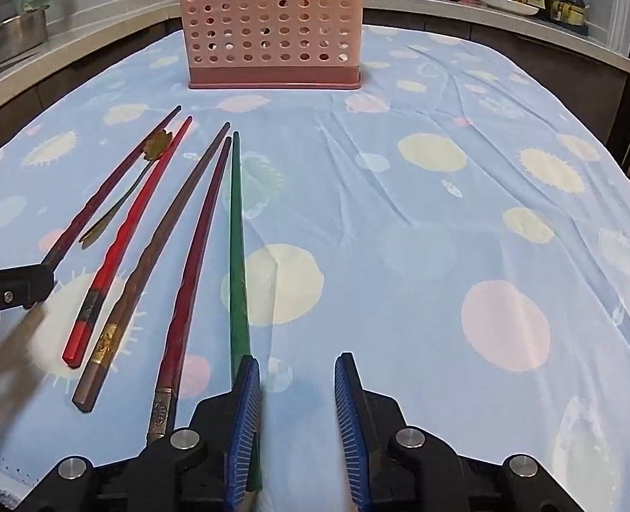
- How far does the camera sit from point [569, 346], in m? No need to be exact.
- About 0.14 metres.
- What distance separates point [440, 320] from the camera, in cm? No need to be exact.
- About 15 centimetres.
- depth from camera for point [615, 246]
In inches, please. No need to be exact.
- About 8 inches.
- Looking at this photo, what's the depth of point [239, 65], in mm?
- About 342 millimetres.
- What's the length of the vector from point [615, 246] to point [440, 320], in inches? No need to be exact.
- About 6 inches.
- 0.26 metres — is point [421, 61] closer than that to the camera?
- No.
